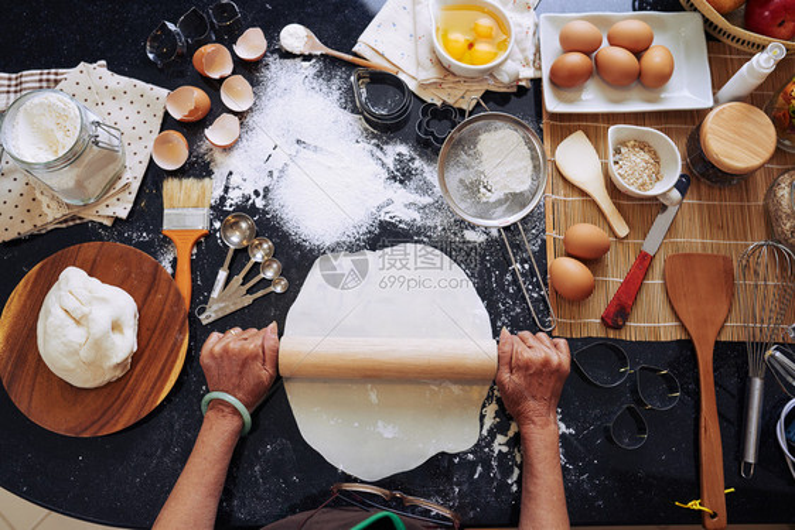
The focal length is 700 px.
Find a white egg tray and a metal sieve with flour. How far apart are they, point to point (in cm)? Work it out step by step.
White egg tray: pixel (635, 93), depth ≈ 87.0 cm
Metal sieve with flour: pixel (495, 181), depth ≈ 85.3 cm
Offset in the image plane ≈ 20.7 cm
Depth offset = 87.0 - 85.3 = 1.7 cm
Straight-line distance = √(offset in the image plane² + depth offset²) = √(20.7² + 1.7²) = 20.8 cm
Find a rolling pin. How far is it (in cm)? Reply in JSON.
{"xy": [386, 358], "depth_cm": 78.7}
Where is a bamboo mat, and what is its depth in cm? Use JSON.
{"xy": [688, 229], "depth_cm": 86.2}
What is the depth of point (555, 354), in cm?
80.3
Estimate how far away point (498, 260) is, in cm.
85.8
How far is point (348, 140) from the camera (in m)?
0.883
